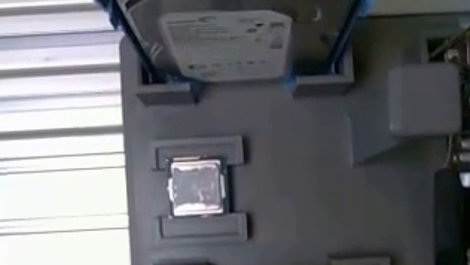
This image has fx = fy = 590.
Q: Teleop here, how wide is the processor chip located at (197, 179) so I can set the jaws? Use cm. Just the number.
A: 3
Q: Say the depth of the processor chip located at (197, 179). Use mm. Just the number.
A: 359
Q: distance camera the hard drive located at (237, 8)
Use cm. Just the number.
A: 25
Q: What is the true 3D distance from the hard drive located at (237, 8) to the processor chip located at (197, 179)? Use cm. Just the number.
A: 13
